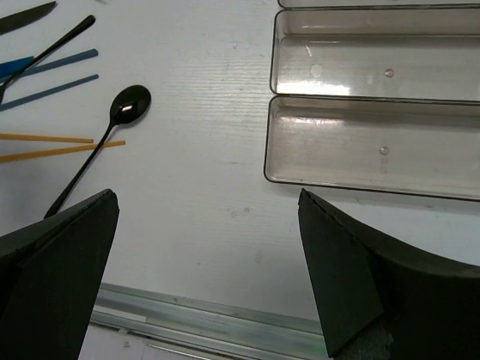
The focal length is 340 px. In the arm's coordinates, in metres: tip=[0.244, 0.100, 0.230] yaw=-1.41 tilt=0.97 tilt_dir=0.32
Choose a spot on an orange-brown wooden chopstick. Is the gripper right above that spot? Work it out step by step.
Orange-brown wooden chopstick: pixel (31, 155)
Spot straight below the gripper: (261, 187)
Error right in the picture ≈ -0.290 m
Error up in the picture ≈ 0.036 m
Picture right, in the arm's axes = (cos(yaw), sin(yaw)) = (cos(-1.41), sin(-1.41)) = (0.160, -0.987)
Picture up, in the arm's axes = (-sin(yaw), cos(yaw)) = (0.987, 0.160)
Move = error right · picture right + error up · picture up = -0.290 · (0.160, -0.987) + 0.036 · (0.987, 0.160) = (-0.011, 0.292) m
Target = tip + move = (0.244, 0.100) + (-0.011, 0.292) = (0.233, 0.392) m
Length of the move = √((-0.011)² + 0.292²) = 0.292 m
Lined up (within 0.02 m)? 0.292 ≥ 0.02, so no
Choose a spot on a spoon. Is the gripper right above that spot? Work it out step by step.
Spoon: pixel (130, 105)
Spot straight below the gripper: (261, 187)
Error right in the picture ≈ -0.149 m
Error up in the picture ≈ 0.092 m
Picture right, in the arm's axes = (cos(yaw), sin(yaw)) = (cos(-1.41), sin(-1.41)) = (0.160, -0.987)
Picture up, in the arm's axes = (-sin(yaw), cos(yaw)) = (0.987, 0.160)
Move = error right · picture right + error up · picture up = -0.149 · (0.160, -0.987) + 0.092 · (0.987, 0.160) = (0.067, 0.162) m
Target = tip + move = (0.244, 0.100) + (0.067, 0.162) = (0.311, 0.262) m
Length of the move = √(0.067² + 0.162²) = 0.175 m
Lined up (within 0.02 m)? 0.175 ≥ 0.02, so no
